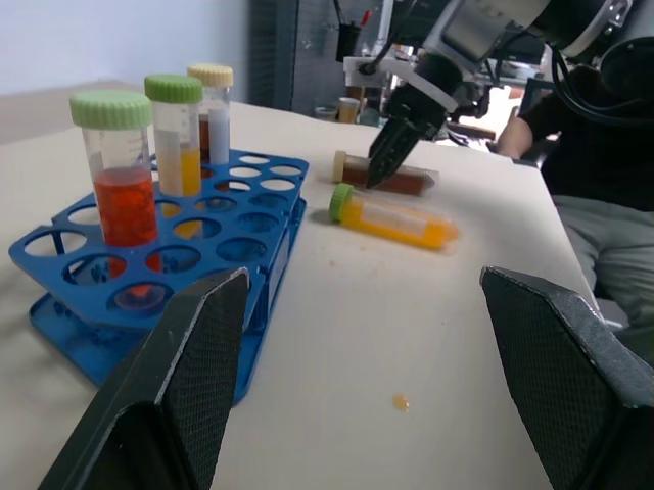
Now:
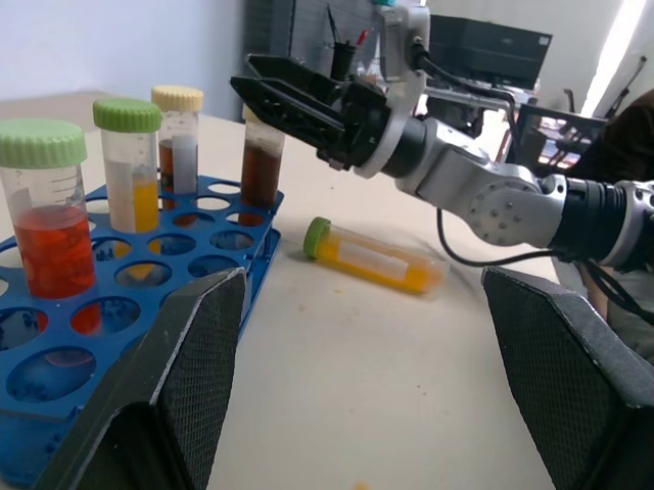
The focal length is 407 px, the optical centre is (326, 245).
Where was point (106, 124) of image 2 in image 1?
[158, 96]
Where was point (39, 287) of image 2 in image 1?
[114, 237]
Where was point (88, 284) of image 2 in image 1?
[152, 235]
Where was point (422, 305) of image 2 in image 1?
[441, 259]
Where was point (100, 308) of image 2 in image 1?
[164, 256]
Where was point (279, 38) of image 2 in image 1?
[285, 22]
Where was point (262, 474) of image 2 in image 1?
[313, 389]
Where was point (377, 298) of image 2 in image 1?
[399, 254]
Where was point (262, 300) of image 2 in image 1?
[295, 257]
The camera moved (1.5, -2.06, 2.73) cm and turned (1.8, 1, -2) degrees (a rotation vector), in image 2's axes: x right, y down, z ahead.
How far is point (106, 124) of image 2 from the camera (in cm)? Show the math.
Match in image 1: (158, 96)
Lens distortion: small
With the camera's turn undone = (158, 96) rotated by (-1.8, -1, 2) degrees = (157, 103)
Disparity in x = 157 - 106 = 51 px
Pixels from centre = 157 - 326 = -169 px
Depth = (focal length * move right - pixels from centre * move ahead) / disparity = (407 * 1.5 - (-169) * 2.73) / 51 = (610.5 - (-461.37)) / 51 = 1071.87 / 51 = 21.0 cm
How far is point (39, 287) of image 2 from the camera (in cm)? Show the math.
Match in image 1: (114, 237)
Lens distortion: small
With the camera's turn undone = (114, 237) rotated by (-1.8, -1, 2) degrees = (105, 242)
Disparity in x = 105 - 39 = 66 px
Pixels from centre = 105 - 326 = -221 px
Depth = (focal length * move right - pixels from centre * move ahead) / disparity = (407 * 1.5 - (-221) * 2.73) / 66 = (610.5 - (-603.33)) / 66 = 1213.83 / 66 = 18.4 cm
